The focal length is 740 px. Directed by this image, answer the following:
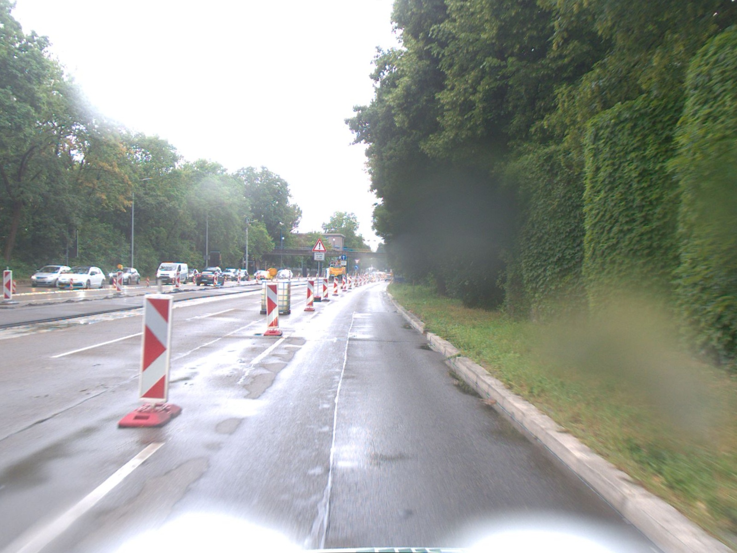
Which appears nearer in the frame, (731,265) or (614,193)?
(731,265)

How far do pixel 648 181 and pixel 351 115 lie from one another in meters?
17.4

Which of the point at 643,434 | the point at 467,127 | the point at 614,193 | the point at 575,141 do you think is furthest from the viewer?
the point at 467,127

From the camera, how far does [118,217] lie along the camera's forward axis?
7582 centimetres

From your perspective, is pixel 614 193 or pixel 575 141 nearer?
pixel 614 193

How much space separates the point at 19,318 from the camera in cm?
2124

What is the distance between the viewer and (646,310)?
533 inches

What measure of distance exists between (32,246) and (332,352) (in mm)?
49682

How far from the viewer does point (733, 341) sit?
9742 mm

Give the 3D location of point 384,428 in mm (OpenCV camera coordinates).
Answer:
(160, 1422, 7312)

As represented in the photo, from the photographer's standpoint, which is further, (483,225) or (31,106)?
(31,106)

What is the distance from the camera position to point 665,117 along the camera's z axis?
13.2 meters

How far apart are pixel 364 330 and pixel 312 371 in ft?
26.7

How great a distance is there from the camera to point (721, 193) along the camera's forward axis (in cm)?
860

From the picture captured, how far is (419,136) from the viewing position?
90.1 feet

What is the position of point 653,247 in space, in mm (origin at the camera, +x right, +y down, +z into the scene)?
(5129, -498, 13311)

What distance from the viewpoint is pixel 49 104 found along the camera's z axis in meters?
48.9

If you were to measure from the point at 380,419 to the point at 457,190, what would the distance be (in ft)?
63.9

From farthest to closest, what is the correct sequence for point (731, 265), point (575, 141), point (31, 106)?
point (31, 106)
point (575, 141)
point (731, 265)

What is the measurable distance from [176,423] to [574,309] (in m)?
12.4

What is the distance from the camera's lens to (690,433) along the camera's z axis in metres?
6.28

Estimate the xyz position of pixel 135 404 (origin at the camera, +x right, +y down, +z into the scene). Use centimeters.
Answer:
(-244, 127, 781)

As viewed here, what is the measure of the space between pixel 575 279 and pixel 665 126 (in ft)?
17.5
